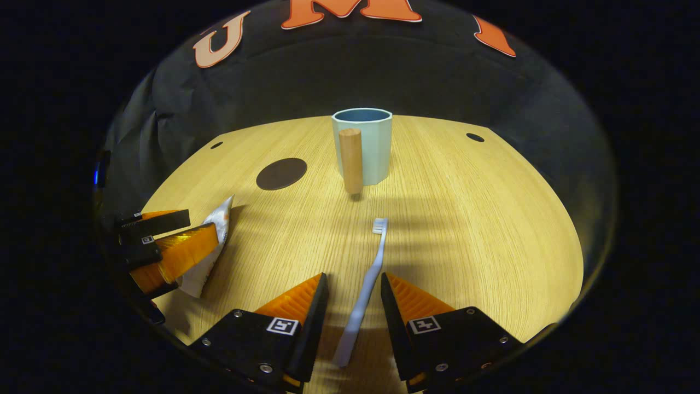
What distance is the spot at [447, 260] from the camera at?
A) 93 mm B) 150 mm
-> B
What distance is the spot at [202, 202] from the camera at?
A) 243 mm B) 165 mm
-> A
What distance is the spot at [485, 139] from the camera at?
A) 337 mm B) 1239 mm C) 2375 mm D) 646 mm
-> A
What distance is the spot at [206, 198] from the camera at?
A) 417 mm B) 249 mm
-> B
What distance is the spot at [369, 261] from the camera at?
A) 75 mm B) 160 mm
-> B
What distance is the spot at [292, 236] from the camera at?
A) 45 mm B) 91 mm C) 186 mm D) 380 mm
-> C
